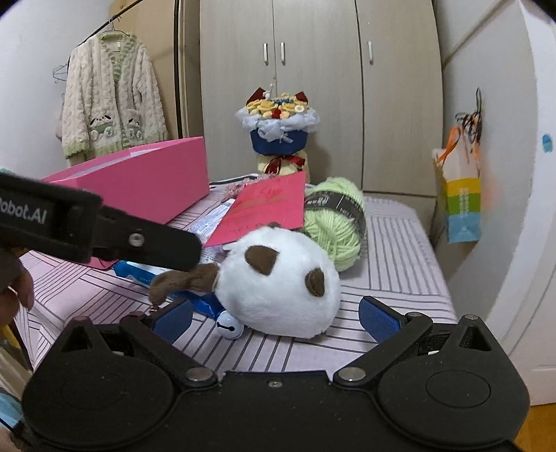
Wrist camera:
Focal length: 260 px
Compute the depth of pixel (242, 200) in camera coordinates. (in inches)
12.1 inches.
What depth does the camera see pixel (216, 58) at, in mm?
916 millimeters.
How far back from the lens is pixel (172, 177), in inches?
14.2 inches.
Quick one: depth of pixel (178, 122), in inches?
34.3 inches.
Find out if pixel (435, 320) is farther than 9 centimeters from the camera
Yes.
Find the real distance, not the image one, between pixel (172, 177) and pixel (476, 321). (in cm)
39.0 centimeters.
